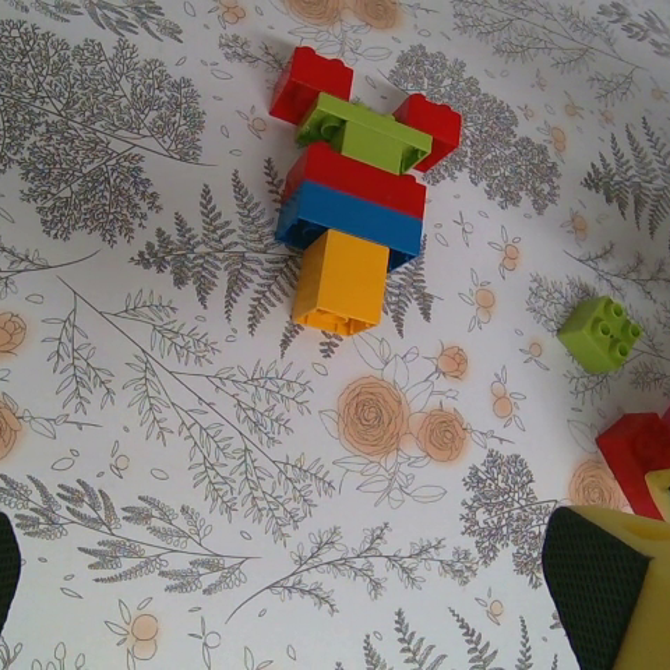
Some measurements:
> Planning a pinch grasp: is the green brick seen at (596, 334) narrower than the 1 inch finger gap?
No
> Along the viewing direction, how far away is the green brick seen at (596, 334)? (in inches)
The green brick seen at (596, 334) is at a depth of 11.8 inches.
